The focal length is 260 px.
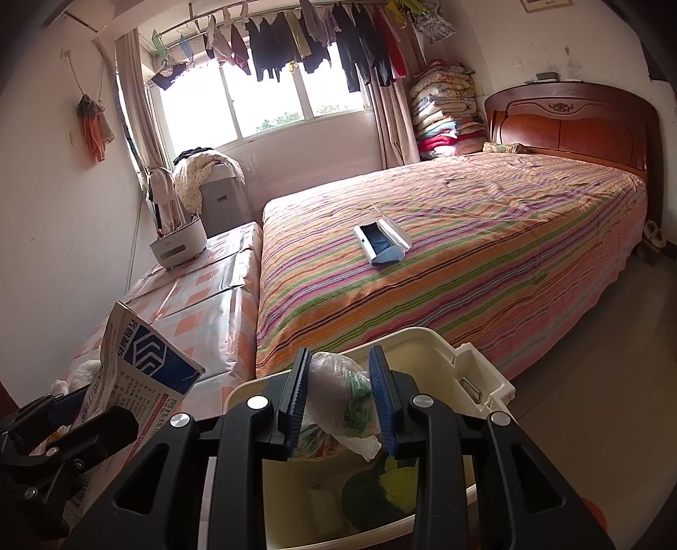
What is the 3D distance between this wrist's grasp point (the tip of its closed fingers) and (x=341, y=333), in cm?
19.8

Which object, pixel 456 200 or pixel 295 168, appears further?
pixel 295 168

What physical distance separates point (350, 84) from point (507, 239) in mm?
2532

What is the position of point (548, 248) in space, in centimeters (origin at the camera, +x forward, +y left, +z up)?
(39.5, -42.3, 8.0)

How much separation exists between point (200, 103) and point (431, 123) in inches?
95.41

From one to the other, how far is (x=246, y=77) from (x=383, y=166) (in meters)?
1.854

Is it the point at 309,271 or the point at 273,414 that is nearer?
the point at 273,414

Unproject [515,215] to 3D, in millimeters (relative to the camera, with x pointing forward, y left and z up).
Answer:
(436, -368, 150)

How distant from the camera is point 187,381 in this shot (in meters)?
0.132

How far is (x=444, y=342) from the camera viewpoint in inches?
8.69

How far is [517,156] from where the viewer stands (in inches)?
50.17

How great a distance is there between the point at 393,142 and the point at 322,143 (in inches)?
30.31

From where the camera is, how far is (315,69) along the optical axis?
1816 millimetres

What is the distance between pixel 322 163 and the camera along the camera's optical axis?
8.537 feet

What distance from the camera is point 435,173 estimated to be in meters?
1.067

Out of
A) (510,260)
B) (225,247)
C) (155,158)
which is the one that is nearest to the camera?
(510,260)

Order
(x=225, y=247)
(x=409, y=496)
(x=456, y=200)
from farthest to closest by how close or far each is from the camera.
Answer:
(x=225, y=247), (x=456, y=200), (x=409, y=496)

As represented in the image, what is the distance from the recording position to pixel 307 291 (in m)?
0.373

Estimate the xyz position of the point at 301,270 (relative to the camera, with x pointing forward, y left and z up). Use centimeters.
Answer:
(45.2, 6.5, 3.1)

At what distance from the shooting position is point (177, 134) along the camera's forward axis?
2.013m

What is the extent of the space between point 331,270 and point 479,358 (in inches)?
10.78

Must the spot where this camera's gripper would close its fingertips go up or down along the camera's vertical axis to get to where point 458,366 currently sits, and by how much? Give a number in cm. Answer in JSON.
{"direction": "down", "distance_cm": 3.3}

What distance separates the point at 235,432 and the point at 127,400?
8.3cm

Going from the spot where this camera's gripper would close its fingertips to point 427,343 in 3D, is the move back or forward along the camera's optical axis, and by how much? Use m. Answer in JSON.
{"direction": "forward", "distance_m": 0.112}

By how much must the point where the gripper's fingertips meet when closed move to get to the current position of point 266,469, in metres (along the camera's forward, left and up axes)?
(0.088, 0.077, -0.153)

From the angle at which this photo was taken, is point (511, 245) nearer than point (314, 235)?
Yes

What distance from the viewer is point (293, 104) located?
2283 mm
